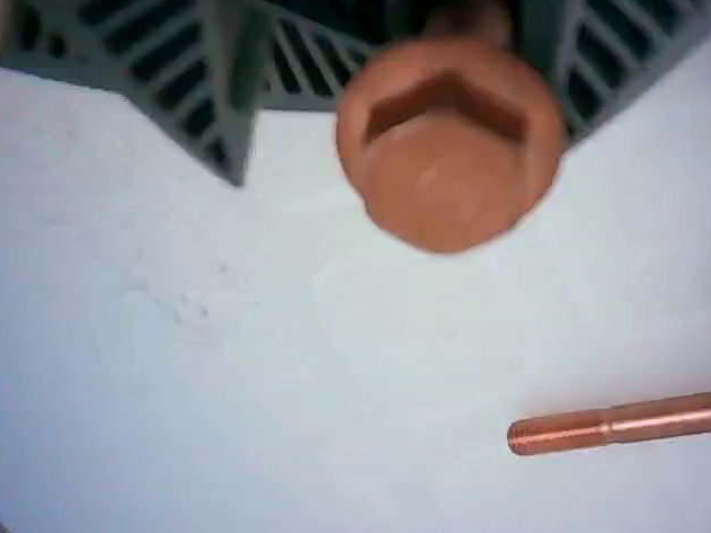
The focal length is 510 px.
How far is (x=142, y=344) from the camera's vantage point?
228 mm

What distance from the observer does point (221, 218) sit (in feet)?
0.86

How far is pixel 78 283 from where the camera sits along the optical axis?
0.23 metres

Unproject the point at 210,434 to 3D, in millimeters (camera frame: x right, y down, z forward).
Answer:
(-61, 71, 216)

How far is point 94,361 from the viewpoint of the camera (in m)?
0.22

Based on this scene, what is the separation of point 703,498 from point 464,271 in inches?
6.28

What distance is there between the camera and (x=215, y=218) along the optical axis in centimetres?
26.2

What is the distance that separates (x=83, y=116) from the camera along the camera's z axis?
0.865 ft

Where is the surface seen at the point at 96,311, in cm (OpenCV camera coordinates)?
(-11.7, 2.0, 23.0)

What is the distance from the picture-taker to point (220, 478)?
209 millimetres

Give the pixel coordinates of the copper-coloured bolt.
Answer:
[450, 153]

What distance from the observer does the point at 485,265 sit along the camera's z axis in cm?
26.6
